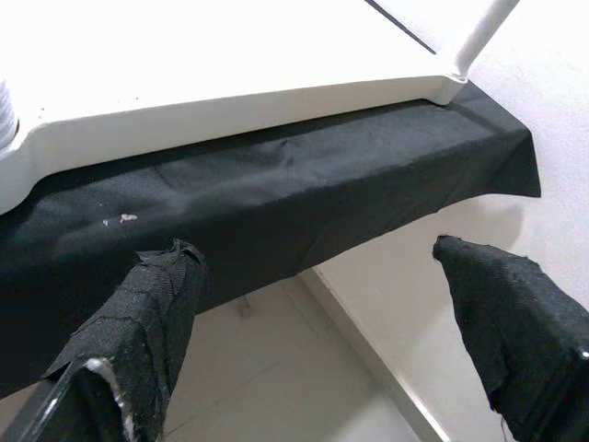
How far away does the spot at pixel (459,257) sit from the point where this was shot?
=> Approx. 9.4 cm
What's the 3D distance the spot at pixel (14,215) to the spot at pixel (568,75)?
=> Approx. 67.2 cm
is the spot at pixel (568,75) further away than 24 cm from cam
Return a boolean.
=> True
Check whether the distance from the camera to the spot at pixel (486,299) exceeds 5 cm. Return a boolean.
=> True
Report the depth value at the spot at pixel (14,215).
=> Approx. 18.2 cm
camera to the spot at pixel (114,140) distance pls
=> Approx. 21.4 cm
